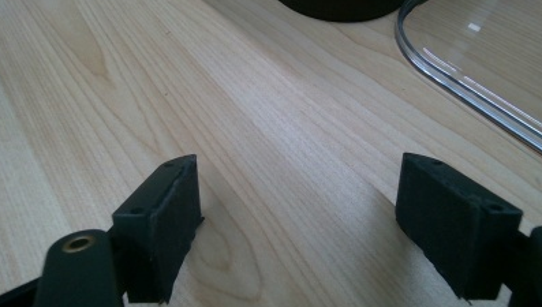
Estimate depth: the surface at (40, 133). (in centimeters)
12 centimeters, roughly.

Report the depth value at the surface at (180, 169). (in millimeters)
Its depth is about 79 millimeters.

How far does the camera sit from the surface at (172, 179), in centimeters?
Roughly 7 centimeters from the viewpoint.

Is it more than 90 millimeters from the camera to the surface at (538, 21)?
Yes.

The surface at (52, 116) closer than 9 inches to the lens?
Yes.

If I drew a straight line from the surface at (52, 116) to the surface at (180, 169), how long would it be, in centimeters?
9 centimeters or so.

